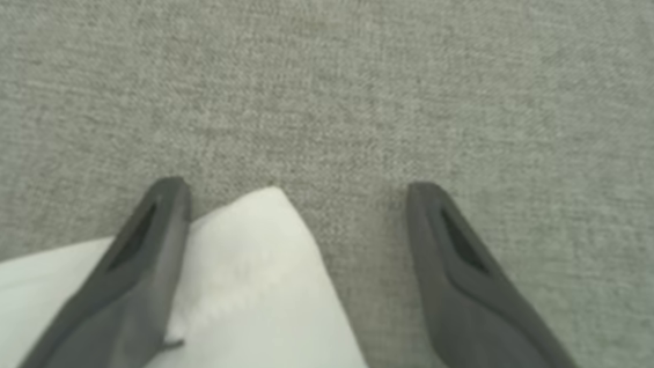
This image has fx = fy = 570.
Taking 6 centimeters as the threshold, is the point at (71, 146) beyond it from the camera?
yes
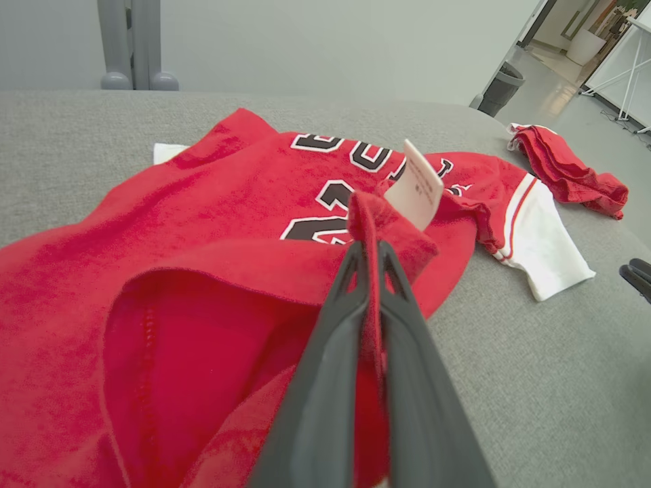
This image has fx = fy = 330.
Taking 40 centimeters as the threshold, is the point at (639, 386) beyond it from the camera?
no
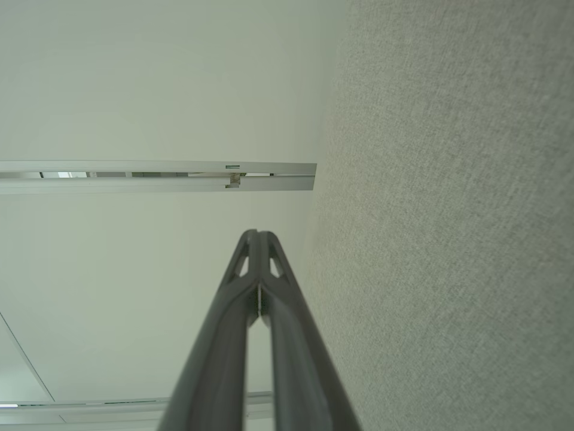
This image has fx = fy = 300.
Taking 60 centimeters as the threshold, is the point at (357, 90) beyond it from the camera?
no
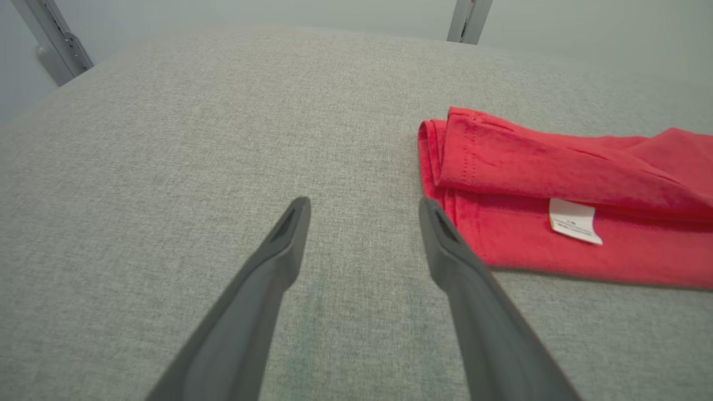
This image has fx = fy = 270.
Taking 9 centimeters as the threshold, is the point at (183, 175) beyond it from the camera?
yes
